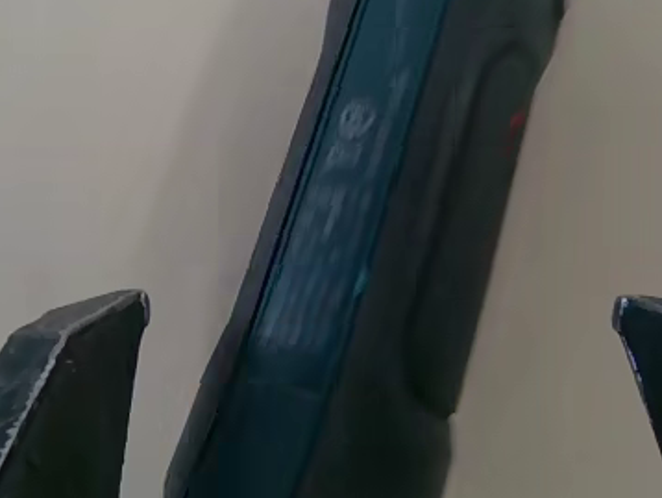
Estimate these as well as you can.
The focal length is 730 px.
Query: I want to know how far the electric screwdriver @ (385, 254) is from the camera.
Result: 0.092 meters
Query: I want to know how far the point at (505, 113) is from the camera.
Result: 0.102 meters
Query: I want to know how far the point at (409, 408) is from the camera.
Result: 0.091 meters
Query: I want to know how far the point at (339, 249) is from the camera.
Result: 0.092 meters
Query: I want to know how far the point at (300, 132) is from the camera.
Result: 0.101 meters
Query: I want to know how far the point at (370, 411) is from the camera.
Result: 0.089 meters
